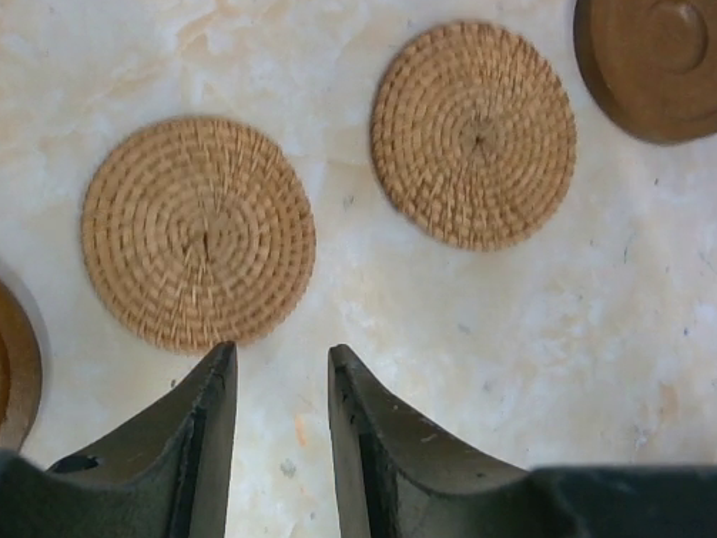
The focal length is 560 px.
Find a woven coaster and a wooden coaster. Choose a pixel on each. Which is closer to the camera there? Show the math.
Woven coaster: pixel (473, 130), depth ≈ 25.9 cm
Wooden coaster: pixel (201, 240), depth ≈ 23.1 cm
Comparison: 23.1 < 25.9
Answer: wooden coaster
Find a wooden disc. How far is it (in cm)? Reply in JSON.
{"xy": [650, 22], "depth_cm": 27.8}
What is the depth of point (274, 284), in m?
0.239
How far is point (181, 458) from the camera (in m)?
0.077
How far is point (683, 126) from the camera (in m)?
0.279
